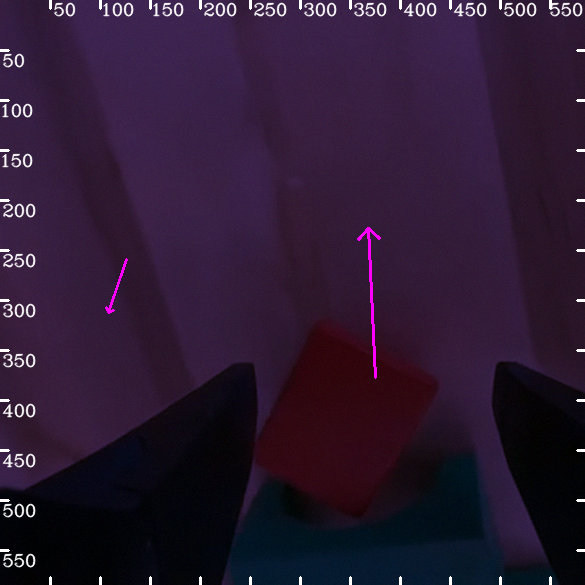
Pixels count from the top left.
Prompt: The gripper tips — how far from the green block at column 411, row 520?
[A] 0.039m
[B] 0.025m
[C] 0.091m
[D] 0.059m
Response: [A] 0.039m

